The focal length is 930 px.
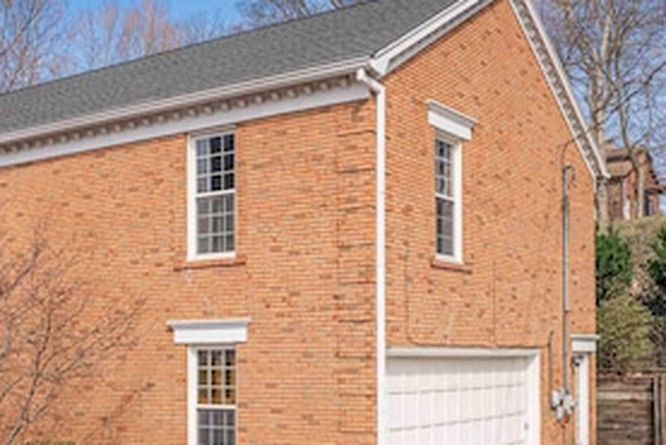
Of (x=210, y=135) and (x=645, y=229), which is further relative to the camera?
(x=645, y=229)

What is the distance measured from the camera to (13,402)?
14.2 metres

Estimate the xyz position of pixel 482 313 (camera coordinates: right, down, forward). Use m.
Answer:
(2.22, 1.36, 13.81)

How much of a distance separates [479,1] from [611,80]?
22.8 m

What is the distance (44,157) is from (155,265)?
3072mm

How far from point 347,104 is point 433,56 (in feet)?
6.42

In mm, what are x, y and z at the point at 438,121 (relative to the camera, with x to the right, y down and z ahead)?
(1458, -1368, 13137)

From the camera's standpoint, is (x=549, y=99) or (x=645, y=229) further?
(x=645, y=229)

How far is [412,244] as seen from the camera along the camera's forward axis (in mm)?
12108

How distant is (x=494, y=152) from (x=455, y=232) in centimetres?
189

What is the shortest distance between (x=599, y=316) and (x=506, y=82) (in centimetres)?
685

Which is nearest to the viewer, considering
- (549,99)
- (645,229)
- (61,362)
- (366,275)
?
(366,275)

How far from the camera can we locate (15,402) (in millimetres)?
14200

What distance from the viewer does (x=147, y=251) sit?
13527 millimetres

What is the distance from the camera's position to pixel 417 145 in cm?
1250

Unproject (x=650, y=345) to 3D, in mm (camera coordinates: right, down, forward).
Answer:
(6858, 2656, 20031)

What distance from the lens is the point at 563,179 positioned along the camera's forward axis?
56.5ft

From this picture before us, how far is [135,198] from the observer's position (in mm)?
13753

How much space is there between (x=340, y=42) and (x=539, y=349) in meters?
6.19

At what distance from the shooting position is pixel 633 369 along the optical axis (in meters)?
19.8

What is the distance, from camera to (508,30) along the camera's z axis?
15.5m

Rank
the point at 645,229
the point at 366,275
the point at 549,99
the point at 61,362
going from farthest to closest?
the point at 645,229 > the point at 549,99 > the point at 61,362 > the point at 366,275

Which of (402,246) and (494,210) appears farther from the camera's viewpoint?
(494,210)
